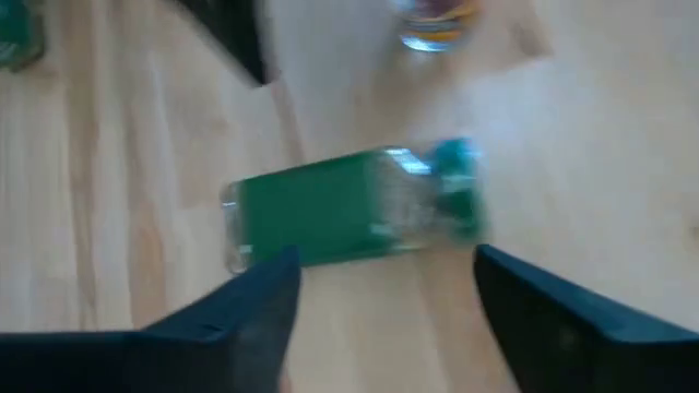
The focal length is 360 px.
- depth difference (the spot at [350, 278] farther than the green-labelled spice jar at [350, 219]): 3.5 cm.
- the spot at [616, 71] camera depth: 15.2 cm.
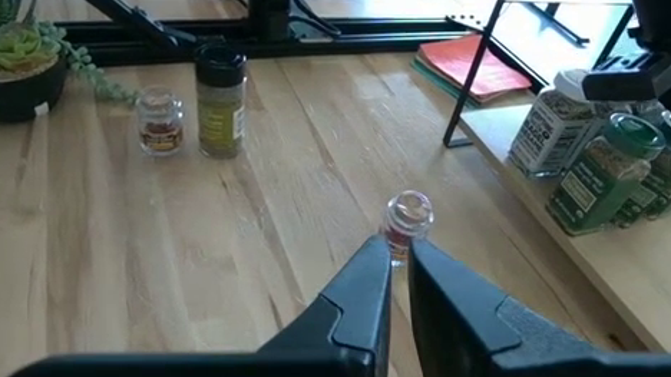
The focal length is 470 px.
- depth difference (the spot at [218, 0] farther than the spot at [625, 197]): 33.4 cm.
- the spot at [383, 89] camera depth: 61.8 cm.
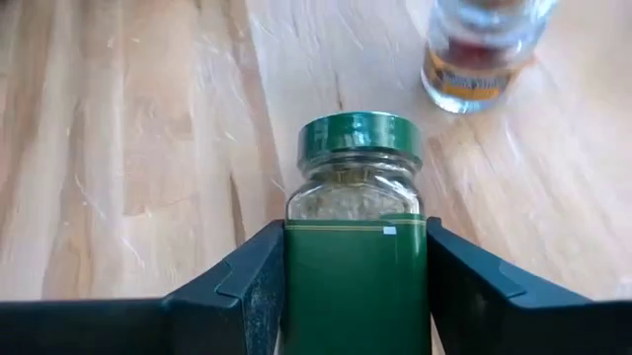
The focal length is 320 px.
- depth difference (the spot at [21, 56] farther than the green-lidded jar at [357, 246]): 14.3 cm.
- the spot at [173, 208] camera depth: 16.1 cm.
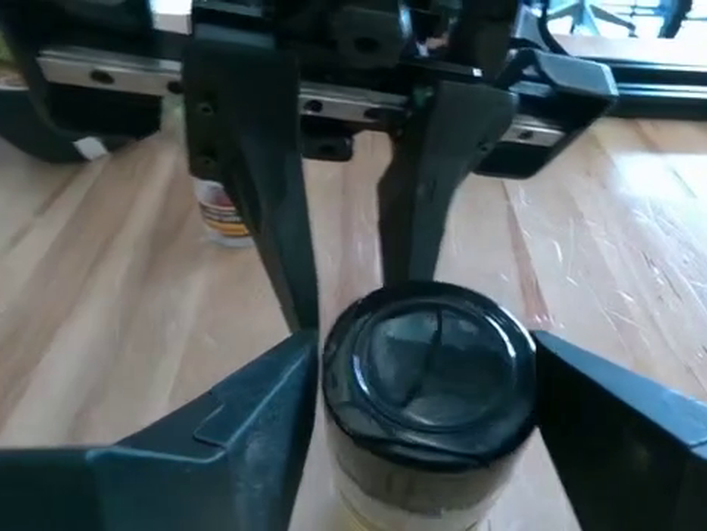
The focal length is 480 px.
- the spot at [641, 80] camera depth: 40.3 cm.
